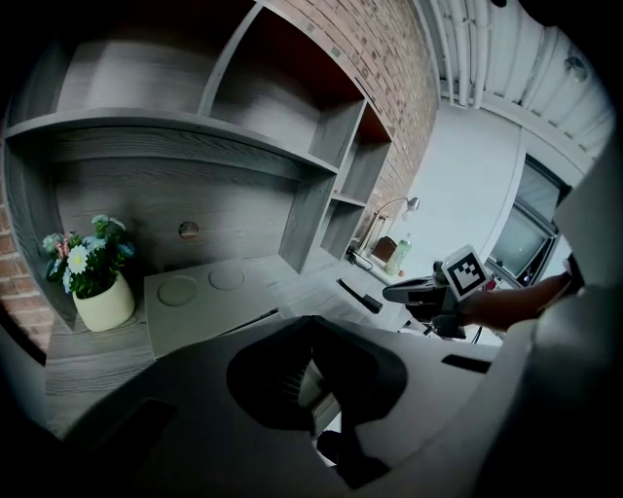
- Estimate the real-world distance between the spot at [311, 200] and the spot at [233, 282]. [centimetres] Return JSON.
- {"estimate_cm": 30.0}
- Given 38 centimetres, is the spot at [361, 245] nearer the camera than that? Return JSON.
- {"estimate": false}
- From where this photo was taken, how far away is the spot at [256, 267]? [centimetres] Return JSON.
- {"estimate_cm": 44.9}
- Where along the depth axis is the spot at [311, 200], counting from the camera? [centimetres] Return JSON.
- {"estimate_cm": 41.8}
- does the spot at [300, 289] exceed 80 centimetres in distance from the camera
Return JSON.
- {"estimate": false}
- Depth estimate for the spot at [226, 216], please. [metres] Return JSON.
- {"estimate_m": 0.350}
